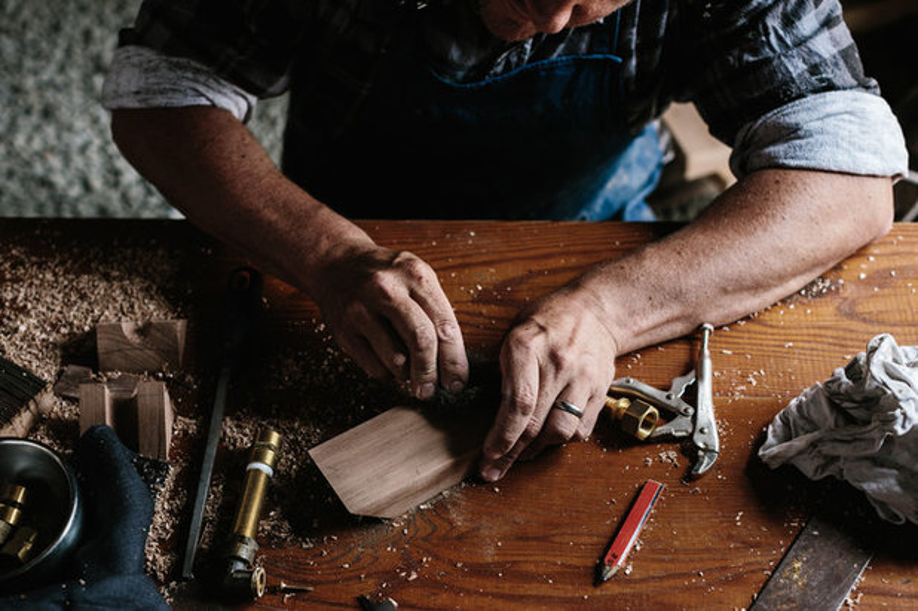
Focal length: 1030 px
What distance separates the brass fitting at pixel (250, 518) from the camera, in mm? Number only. 779
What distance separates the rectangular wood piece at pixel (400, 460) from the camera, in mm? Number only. 808
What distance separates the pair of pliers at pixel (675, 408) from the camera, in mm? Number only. 846
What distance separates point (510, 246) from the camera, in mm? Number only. 947
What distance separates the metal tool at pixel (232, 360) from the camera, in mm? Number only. 866
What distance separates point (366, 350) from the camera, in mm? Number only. 851
